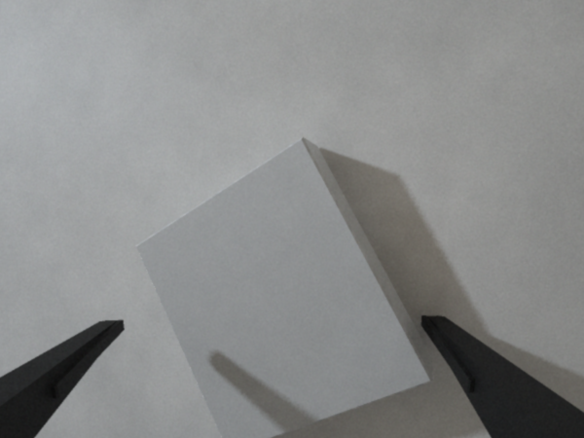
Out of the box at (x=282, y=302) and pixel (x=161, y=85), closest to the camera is the box at (x=282, y=302).
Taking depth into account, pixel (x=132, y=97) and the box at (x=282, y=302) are 4.9 in apart.
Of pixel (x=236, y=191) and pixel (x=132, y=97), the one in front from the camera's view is pixel (x=236, y=191).
